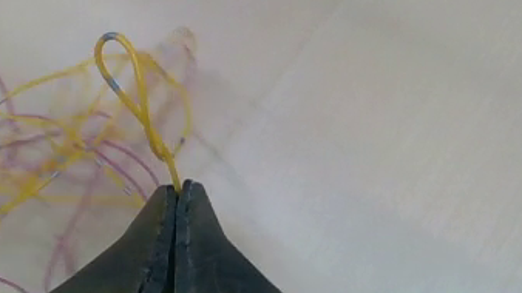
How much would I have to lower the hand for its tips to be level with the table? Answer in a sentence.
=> The tips are 9.4 centimetres up.
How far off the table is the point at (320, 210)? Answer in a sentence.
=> It's 0.0 centimetres up.
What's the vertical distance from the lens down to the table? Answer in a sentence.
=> The camera is at 23.9 centimetres.
